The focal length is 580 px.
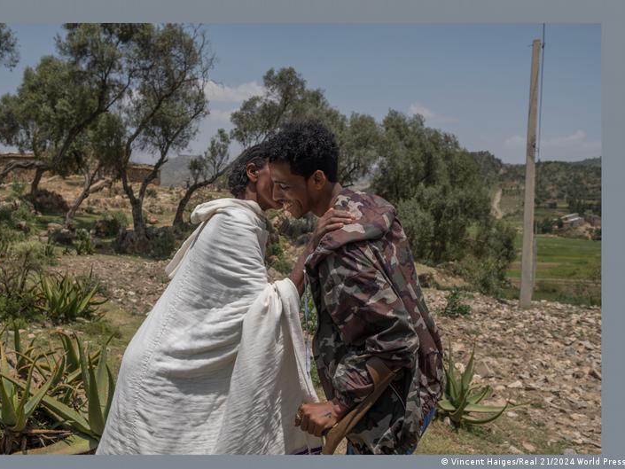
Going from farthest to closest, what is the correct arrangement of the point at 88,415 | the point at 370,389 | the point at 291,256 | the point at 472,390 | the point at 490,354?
the point at 291,256 > the point at 490,354 > the point at 472,390 > the point at 88,415 > the point at 370,389

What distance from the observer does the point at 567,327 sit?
347 inches

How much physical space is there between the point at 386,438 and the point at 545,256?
89.7 ft

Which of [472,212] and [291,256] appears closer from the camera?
[291,256]

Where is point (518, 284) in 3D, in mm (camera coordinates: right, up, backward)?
(6967, -1685, -20170)

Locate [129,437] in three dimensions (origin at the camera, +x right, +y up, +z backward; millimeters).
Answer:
(-651, -724, -2041)

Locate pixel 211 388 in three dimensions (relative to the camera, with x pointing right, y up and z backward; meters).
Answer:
(-0.35, -0.54, -2.02)

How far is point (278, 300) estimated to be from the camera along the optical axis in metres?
1.97

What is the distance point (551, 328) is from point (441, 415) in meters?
4.26

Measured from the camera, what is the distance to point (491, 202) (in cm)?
2351

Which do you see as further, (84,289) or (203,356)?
(84,289)

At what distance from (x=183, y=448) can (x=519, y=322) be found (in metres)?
7.86

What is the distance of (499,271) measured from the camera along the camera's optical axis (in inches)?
723

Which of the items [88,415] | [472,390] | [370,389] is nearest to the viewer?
[370,389]

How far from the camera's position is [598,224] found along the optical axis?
3028 centimetres

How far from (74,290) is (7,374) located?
12.3 feet

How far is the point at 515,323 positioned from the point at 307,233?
10.4 m

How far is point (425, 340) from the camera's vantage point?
6.39ft

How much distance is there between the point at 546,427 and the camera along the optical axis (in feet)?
17.7

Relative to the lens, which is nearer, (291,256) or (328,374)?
(328,374)

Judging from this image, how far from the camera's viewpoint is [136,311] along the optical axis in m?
8.32

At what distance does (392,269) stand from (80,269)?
9746mm

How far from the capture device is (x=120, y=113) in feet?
55.1
